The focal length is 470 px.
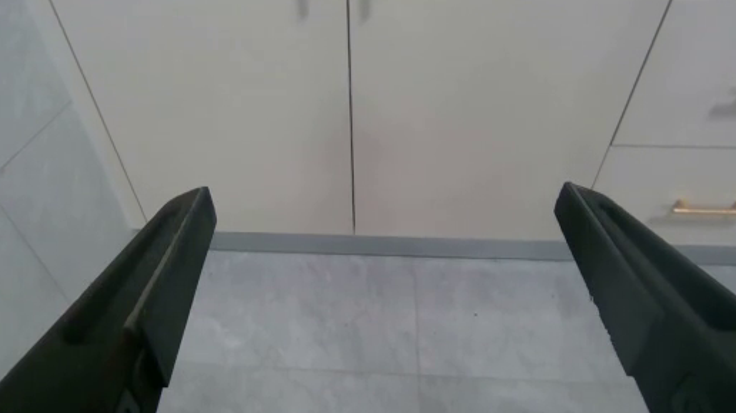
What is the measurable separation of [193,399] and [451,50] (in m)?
0.706

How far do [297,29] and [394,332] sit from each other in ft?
1.863

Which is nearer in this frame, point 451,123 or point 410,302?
point 451,123

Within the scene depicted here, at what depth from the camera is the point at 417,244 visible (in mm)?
1021

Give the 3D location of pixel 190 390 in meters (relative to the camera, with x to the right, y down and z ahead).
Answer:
(-0.314, 0.326, 0.790)

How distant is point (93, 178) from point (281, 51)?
42.0 centimetres

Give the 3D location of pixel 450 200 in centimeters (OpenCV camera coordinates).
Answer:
(15.0, -1.1, 86.3)

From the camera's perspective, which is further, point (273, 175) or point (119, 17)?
point (273, 175)

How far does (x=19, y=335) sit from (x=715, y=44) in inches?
41.87

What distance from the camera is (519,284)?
98.2 cm

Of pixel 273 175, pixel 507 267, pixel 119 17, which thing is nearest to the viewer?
pixel 119 17

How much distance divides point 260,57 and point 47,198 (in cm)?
39.3

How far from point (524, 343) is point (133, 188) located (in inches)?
31.41

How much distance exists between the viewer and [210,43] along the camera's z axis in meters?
0.670

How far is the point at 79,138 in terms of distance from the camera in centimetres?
75.9

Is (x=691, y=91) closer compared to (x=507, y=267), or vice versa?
(x=691, y=91)

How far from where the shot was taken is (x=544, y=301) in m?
0.945

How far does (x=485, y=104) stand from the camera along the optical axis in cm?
72.5

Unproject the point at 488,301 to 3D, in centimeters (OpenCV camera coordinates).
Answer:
(24.4, 19.4, 94.7)

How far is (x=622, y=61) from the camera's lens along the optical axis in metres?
0.670

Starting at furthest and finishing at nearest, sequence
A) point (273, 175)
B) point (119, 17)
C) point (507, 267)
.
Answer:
point (507, 267)
point (273, 175)
point (119, 17)

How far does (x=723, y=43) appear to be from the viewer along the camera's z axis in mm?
652

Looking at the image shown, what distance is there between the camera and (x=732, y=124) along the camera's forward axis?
29.04 inches
